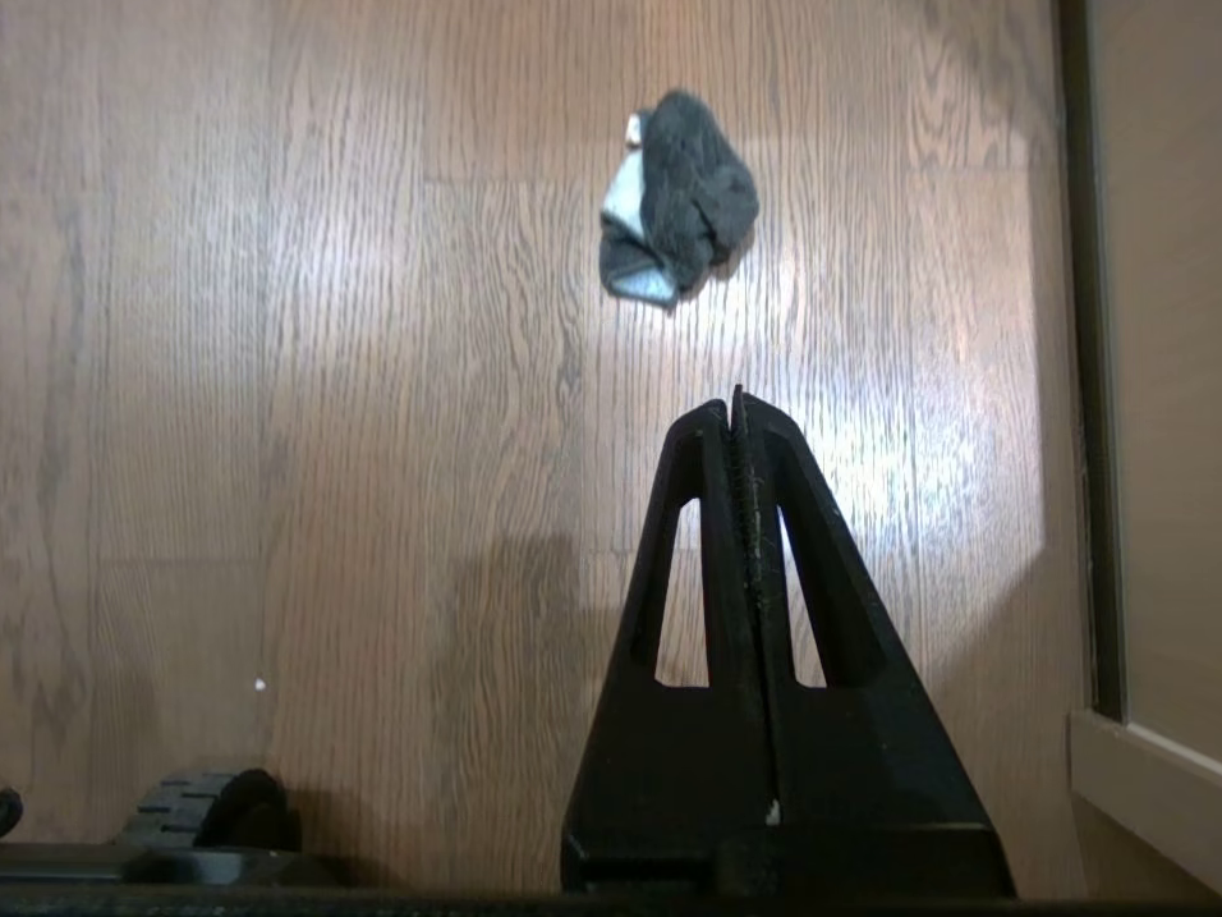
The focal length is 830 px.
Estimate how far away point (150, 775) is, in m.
0.622
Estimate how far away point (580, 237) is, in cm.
64.8
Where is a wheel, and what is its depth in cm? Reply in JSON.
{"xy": [205, 810], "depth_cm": 51.5}
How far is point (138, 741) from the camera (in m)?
0.626
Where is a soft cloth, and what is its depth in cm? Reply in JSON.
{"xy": [681, 198], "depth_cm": 57.9}
